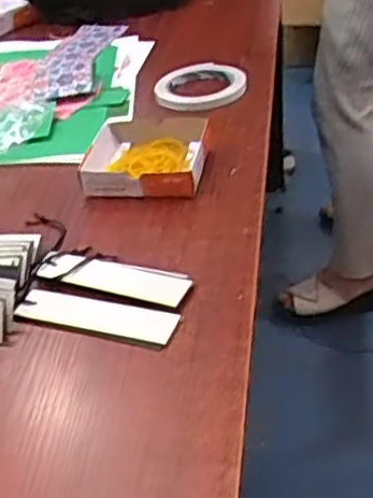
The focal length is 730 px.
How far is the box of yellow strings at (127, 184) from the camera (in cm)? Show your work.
Endpoints: (83, 159), (206, 158)
Real size ≈ 12.2 cm
Apparent size = sqrt((206 - 83)^2 + (159 - 158)^2) = 123 px
Depth = focal length * real size / apparent size = 730 * 12.2 / 123 = 72.4 cm
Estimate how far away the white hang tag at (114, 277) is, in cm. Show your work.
Endpoints: (44, 260), (187, 294)
Real size ≈ 11.7 cm
Apparent size = sqrt((187 - 44)^2 + (294 - 260)^2) = 147 px
Depth = focal length * real size / apparent size = 730 * 11.7 / 147 = 58.1 cm
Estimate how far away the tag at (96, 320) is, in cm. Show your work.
Endpoints: (20, 302), (175, 332)
Real size ≈ 11.9 cm
Apparent size = sqrt((175 - 20)^2 + (332 - 302)^2) = 158 px
Depth = focal length * real size / apparent size = 730 * 11.9 / 158 = 55.0 cm
